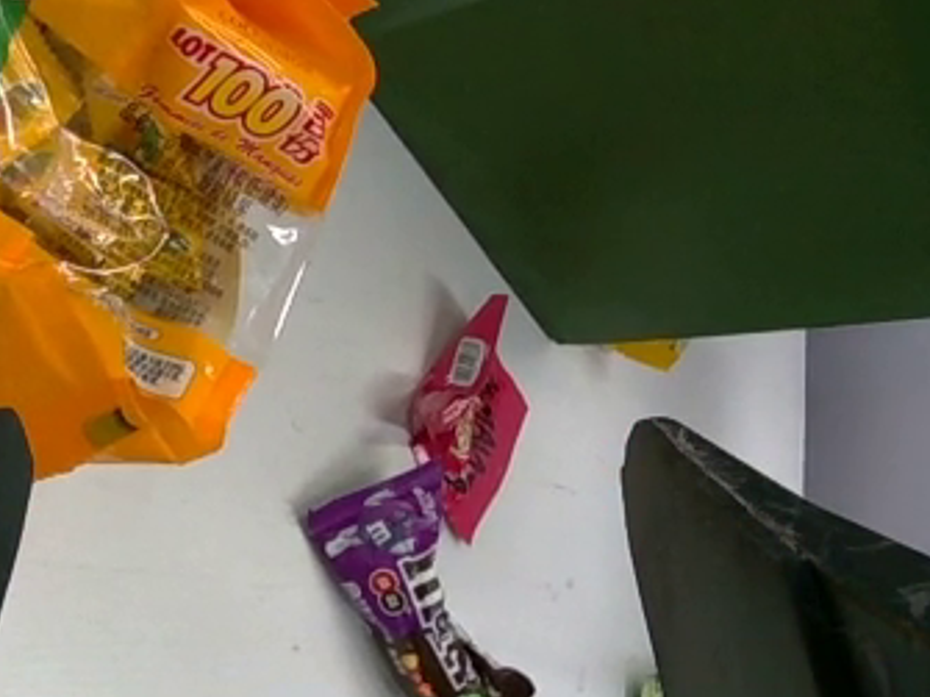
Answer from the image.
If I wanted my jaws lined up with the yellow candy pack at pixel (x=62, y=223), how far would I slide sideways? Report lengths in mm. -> 70 left
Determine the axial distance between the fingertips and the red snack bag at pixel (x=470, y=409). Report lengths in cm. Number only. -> 21.0
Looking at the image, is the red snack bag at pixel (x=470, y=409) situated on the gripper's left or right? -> right
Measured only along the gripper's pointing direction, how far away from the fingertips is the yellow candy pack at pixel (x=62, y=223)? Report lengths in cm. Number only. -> 11.0
